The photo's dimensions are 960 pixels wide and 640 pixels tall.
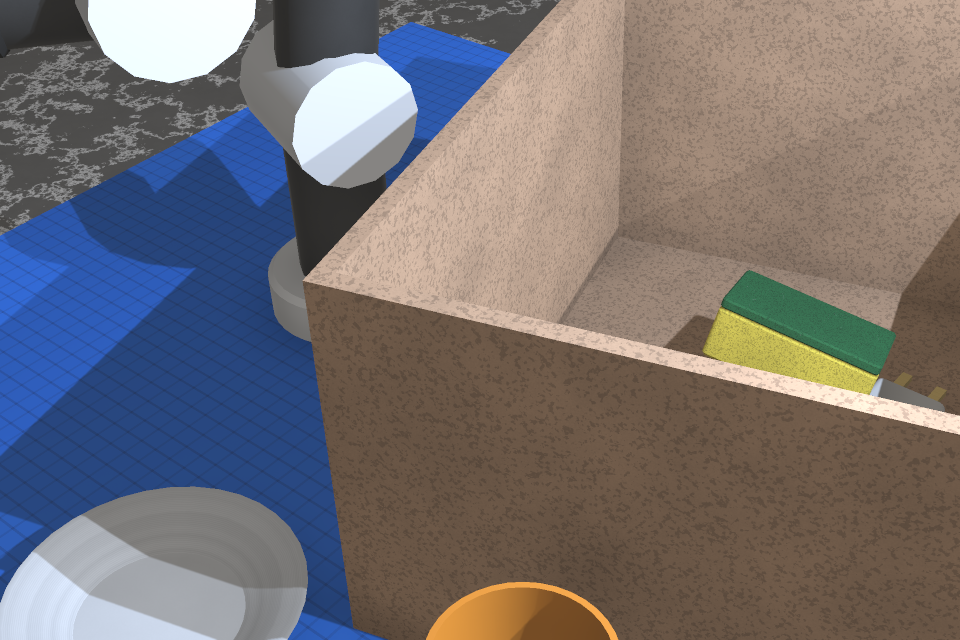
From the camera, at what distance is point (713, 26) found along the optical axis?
83.2 cm

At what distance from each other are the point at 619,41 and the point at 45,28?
38.1 cm

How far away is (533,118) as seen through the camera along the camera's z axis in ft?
2.411

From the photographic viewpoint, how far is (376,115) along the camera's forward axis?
78.5 cm

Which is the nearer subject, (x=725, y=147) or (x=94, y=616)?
(x=94, y=616)

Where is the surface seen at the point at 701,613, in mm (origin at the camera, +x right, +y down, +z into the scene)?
(95, 126, 564)

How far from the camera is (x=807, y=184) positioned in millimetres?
868

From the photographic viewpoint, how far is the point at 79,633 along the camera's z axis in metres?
0.678

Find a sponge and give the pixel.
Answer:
(796, 336)

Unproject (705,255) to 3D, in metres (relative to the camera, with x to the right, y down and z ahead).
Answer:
(0.160, -0.046, 0.932)

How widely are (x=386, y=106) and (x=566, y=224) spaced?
5.45 inches

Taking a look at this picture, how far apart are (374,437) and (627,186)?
40.1 cm

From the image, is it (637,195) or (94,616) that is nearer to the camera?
(94,616)

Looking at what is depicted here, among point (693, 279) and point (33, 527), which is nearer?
point (33, 527)

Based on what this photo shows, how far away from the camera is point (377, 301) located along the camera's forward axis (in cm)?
53.6

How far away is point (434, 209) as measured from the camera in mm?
633

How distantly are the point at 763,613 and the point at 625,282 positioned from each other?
39.1 cm

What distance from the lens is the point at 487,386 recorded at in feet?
1.766
